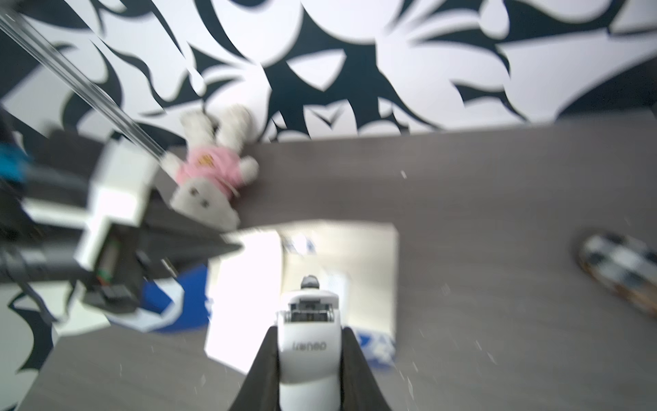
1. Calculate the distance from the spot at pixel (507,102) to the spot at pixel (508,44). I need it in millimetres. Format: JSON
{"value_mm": 105}
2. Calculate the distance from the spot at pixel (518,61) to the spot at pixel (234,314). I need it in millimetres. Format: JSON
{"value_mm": 544}
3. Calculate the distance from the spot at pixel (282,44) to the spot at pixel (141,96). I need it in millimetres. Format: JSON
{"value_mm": 425}
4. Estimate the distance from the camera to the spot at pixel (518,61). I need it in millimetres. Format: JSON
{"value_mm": 377}
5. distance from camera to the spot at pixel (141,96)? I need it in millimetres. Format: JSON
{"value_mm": 597}
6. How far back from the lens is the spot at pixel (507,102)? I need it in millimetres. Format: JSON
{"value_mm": 433}
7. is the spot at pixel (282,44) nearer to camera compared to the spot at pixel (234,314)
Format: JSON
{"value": false}
